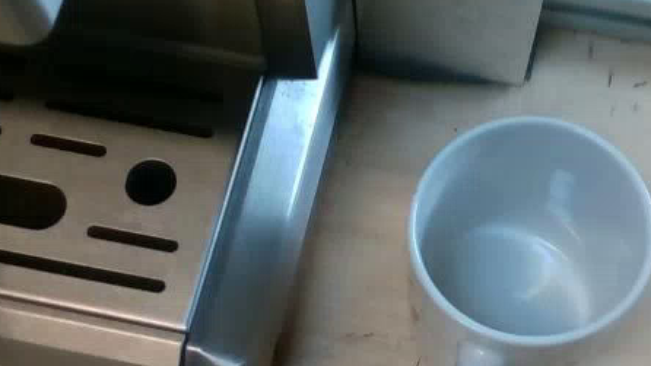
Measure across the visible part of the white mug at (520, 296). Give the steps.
Physical span ≈ 7.6 cm
Edges: (414, 306), (645, 286)
Span in the image = √((645 - 414)² + (306 - 286)²) = 232 px
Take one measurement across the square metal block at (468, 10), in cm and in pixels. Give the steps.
Physical span ≈ 7.7 cm
Edges: (356, 10), (540, 10)
Span in the image = 540 - 356 = 184 px
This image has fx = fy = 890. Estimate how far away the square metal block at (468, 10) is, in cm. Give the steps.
Depth = focal length · physical span / span in the image = 890 · 7.7 / 184 = 37.2 cm
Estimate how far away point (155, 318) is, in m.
0.316
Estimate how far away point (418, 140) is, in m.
0.404
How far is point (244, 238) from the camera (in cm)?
32.9
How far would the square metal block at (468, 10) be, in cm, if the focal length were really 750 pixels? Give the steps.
Depth = focal length · physical span / span in the image = 750 · 7.7 / 184 = 31.4 cm
